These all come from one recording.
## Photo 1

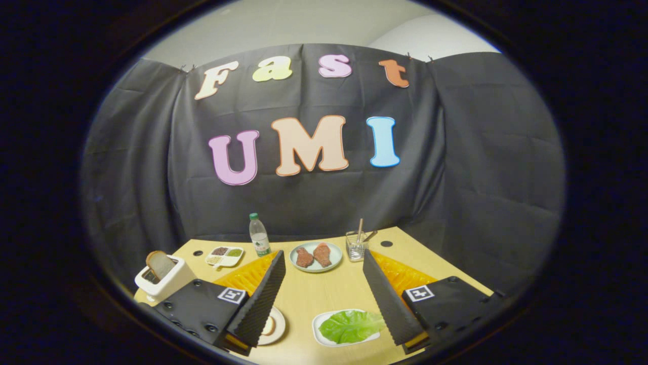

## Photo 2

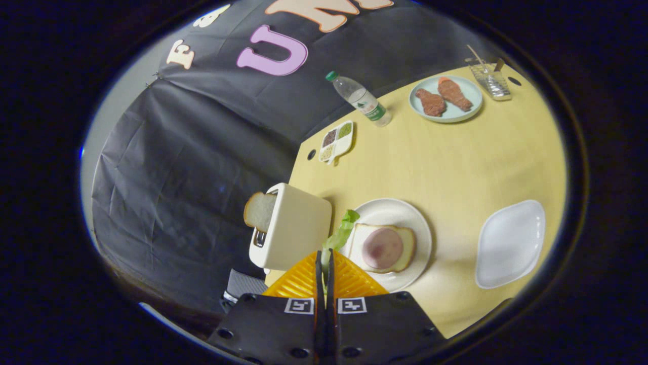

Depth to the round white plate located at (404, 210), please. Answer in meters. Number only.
0.278

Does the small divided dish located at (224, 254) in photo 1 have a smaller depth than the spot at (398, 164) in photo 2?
no

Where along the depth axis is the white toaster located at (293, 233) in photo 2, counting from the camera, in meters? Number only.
0.348

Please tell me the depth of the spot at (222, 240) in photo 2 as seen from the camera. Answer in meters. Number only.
0.706

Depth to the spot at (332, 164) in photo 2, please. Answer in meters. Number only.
0.563

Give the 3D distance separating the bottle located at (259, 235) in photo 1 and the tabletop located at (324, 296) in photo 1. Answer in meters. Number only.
0.336

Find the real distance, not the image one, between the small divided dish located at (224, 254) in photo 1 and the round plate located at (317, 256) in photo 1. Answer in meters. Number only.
0.410

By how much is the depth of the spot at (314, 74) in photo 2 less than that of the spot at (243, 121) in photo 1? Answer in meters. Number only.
0.198

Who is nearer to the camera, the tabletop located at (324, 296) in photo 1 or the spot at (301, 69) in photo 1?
tabletop located at (324, 296) in photo 1

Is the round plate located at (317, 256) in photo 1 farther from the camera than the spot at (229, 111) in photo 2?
no

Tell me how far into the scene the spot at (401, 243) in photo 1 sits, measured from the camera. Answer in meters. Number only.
0.696

